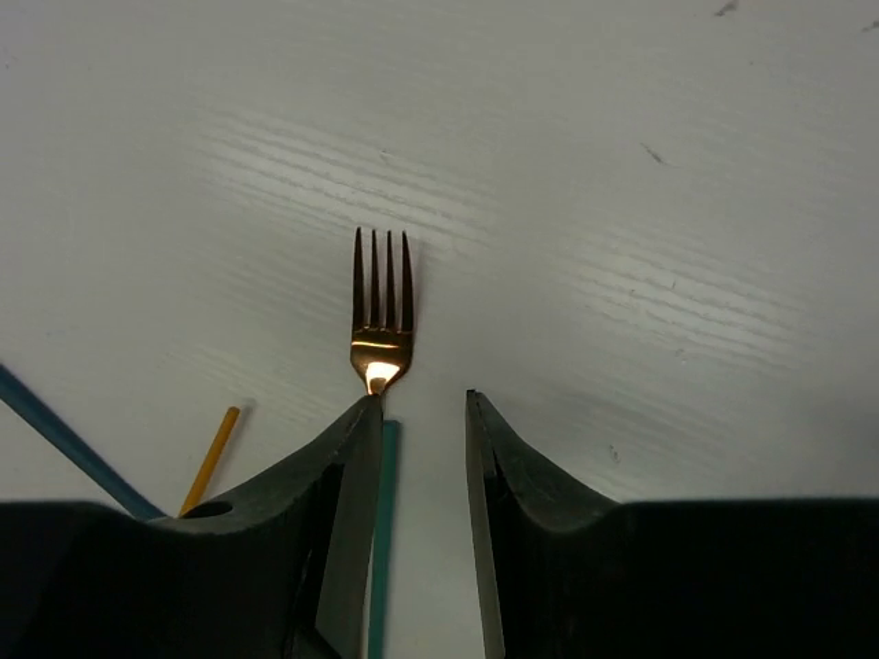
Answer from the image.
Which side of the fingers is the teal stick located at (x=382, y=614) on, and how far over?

Left by 19 millimeters.

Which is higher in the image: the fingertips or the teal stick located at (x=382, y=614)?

The fingertips.

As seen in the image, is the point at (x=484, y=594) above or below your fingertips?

Below.

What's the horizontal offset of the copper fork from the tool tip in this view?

Left by 17 millimeters.

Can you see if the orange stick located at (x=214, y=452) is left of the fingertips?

Yep.

